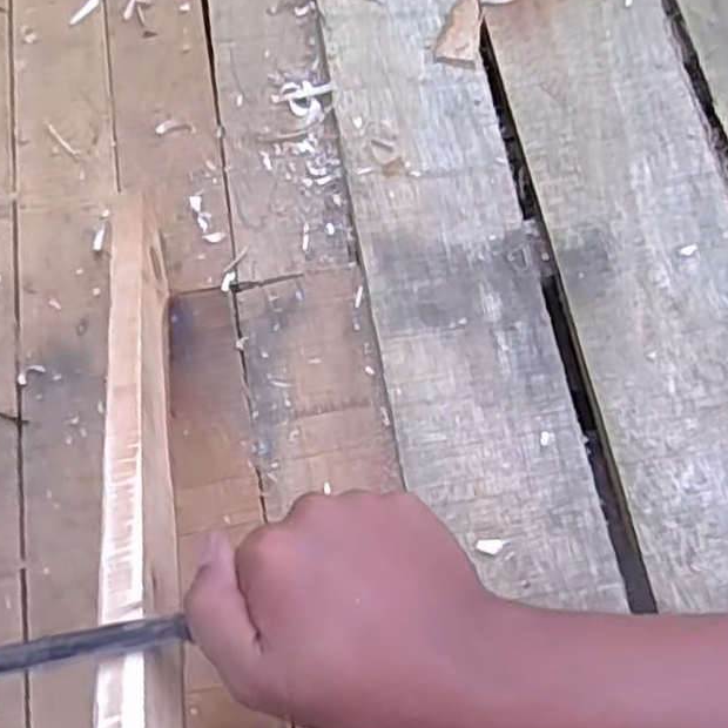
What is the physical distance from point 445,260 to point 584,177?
12.1 centimetres

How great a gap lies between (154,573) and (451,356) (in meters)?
0.257

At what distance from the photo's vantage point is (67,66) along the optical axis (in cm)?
65.3

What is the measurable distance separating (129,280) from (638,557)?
34.0cm

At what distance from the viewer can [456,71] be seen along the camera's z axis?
0.640m

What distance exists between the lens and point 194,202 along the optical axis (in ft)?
1.969

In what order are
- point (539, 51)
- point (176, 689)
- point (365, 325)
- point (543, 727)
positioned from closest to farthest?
point (543, 727)
point (176, 689)
point (365, 325)
point (539, 51)

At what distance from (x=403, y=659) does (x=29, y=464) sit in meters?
0.326

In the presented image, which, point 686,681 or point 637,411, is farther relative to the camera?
point 637,411

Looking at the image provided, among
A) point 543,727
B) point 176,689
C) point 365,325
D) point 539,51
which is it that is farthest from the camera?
point 539,51

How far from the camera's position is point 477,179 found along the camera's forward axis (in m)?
0.607

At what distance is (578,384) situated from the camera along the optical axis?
1.838 ft

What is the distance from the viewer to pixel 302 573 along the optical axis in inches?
12.30

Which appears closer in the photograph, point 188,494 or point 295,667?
point 295,667

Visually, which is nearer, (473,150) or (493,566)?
(493,566)

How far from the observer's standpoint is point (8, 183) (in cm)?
61.5

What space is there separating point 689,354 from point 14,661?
437 mm

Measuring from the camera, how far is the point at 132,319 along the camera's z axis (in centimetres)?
46.4

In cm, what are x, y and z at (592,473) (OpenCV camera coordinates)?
(14.1, 6.8, 53.7)

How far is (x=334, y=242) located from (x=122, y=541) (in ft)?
0.949

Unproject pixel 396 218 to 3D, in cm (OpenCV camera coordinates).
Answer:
(2.2, -9.8, 58.7)

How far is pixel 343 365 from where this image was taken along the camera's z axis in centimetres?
55.6

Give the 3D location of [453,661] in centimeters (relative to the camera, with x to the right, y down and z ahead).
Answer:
(3.2, 10.6, 30.9)
